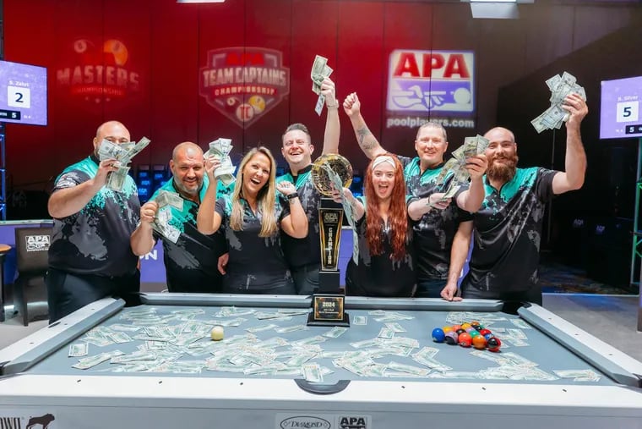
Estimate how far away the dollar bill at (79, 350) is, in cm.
153.1
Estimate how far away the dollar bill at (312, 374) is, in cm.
136.1
